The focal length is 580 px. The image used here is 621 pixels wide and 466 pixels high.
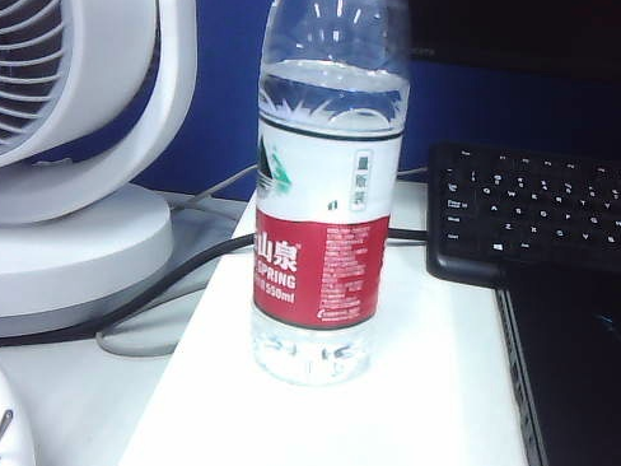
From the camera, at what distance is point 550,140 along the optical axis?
562 mm

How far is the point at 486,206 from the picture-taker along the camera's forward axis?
0.423m

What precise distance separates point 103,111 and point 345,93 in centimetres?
21.4

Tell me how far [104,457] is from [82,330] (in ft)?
0.378

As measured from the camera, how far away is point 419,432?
247 millimetres

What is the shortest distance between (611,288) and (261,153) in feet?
0.767

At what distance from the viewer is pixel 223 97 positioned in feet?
1.913

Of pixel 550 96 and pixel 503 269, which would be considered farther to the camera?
pixel 550 96

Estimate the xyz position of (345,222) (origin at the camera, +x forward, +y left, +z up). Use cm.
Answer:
(24.2, -1.5, 0.5)

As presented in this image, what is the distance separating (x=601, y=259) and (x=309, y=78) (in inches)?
10.47

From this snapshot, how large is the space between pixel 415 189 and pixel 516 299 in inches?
9.40

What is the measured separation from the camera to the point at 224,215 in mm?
571

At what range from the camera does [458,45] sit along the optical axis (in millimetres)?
428

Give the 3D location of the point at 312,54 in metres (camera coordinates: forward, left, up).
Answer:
(0.224, -0.001, 0.068)

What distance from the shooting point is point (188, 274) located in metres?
0.408

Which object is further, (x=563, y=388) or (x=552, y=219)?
(x=552, y=219)

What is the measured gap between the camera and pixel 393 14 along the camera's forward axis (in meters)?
0.230

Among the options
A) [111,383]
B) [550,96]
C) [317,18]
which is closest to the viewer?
[317,18]

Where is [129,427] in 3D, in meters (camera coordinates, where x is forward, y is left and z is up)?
(0.311, 0.095, -0.103)

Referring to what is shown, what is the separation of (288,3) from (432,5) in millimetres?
223

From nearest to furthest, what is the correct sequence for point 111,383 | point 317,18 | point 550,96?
point 317,18
point 111,383
point 550,96

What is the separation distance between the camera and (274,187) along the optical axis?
9.62 inches

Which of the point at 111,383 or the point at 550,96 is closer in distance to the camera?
the point at 111,383
